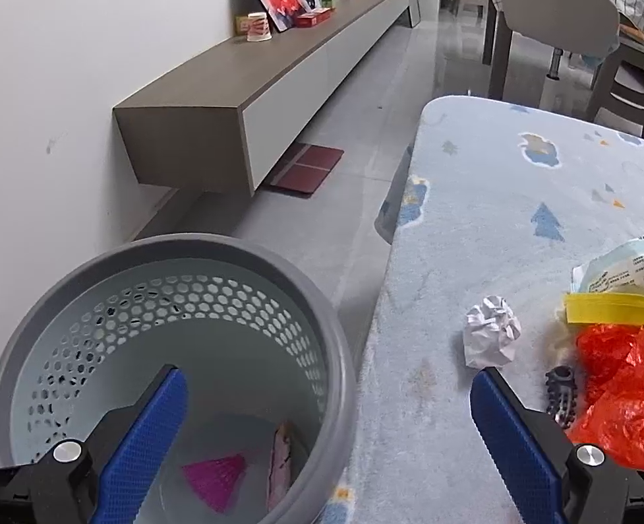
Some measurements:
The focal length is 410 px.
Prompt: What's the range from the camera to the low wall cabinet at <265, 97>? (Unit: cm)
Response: 77.6 centimetres

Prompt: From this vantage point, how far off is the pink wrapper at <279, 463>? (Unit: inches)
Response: 15.8 inches

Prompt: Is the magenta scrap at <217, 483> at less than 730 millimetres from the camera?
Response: yep

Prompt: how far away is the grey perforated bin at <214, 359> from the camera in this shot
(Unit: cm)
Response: 38.9 centimetres

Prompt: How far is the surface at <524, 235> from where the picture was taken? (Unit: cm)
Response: 33.5 centimetres

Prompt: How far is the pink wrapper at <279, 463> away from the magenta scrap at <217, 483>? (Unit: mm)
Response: 79 millimetres

